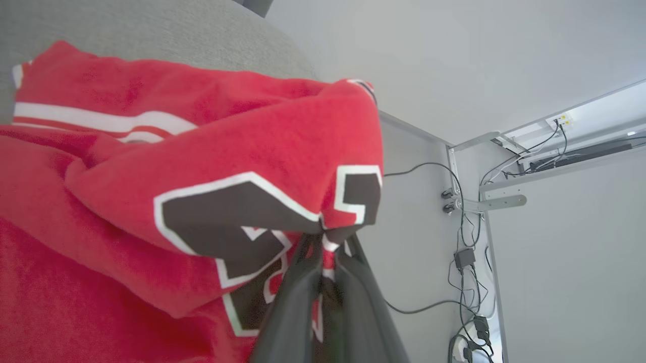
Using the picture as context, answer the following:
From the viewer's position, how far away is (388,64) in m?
0.655

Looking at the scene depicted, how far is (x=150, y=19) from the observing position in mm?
209

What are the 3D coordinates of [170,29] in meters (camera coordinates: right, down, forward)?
(-0.136, -0.137, 0.218)

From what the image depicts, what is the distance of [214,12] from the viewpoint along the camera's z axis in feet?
0.846

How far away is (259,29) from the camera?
295mm

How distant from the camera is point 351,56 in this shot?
2.048ft

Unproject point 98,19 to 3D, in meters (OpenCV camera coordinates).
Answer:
(-0.173, -0.125, 0.182)

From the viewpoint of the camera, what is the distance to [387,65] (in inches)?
25.93

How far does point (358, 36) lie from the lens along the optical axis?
56.7 cm

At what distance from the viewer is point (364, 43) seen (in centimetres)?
58.6

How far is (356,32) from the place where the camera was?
0.558 m

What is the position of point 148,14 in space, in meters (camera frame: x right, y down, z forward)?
(-0.152, -0.146, 0.210)
